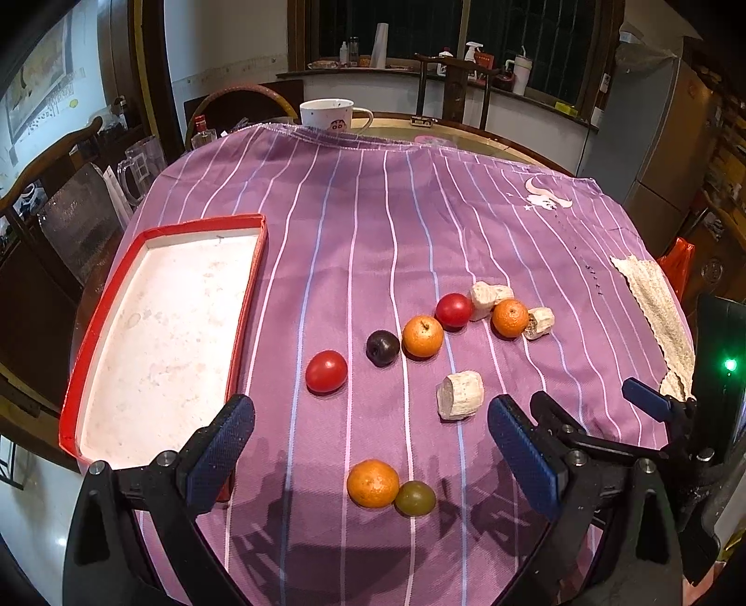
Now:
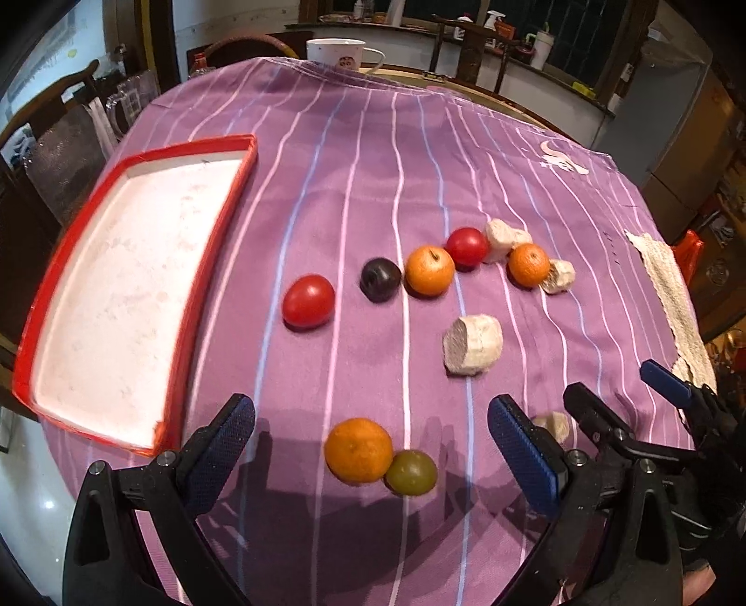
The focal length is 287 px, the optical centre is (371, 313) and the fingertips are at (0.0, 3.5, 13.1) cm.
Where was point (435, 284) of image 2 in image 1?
[427, 349]
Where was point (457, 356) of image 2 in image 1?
[447, 407]
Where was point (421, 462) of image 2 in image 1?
[422, 490]
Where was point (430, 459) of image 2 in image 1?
[429, 488]
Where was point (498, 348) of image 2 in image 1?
[480, 397]
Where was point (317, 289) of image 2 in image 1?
[332, 362]
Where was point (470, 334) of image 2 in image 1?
[455, 389]
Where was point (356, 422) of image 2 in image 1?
[369, 462]
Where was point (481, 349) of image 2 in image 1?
[465, 400]
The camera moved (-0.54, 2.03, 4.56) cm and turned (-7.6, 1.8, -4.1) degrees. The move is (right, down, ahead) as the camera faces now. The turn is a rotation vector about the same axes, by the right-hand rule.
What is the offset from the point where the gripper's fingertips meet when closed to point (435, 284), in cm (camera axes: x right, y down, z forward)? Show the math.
Match in image 1: (427, 349)
Lens distortion: too large to triangulate
Depth by eye ≈ 18.4 cm
Right of the camera = (x − centre x) × depth ÷ focal length = (435 − 371) × 18.4 ÷ 287 = 4.1 cm
Down from the camera = (y − centre y) × depth ÷ focal length = (284 − 313) × 18.4 ÷ 287 = -1.9 cm
From the fingertips = (right, down, depth) − fingertips = (4.1, -1.9, 18.4) − (0.0, 3.5, 13.1) = (4.1, -5.4, 5.3) cm
Between the fingers? no
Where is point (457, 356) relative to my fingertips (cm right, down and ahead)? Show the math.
Match in image 1: (447, 407)
Lens distortion: small
With the camera's turn undone = (447, 407) rotated by (7.6, -1.8, 4.1) degrees = (430, 370)
Parallax in x = 430 − 457 = -27 px
Pixels from centre = 430 − 371 = 59 px
Depth = (focal length × move right − pixels from centre × move ahead) ÷ parallax = (287 × (-0.54) − 59 × 4.56) ÷ (-27) = (-154.98 − 269.04) ÷ (-27) = -424.02 ÷ (-27) = 15.7 cm
Right of the camera ≈ 4.9 cm
Down from the camera ≈ 2.5 cm
From the fingertips = (right, down, depth) − fingertips = (4.9, 2.5, 15.7) − (0.0, 3.5, 13.1) = (4.9, -1.0, 2.6) cm
Between the fingers? no
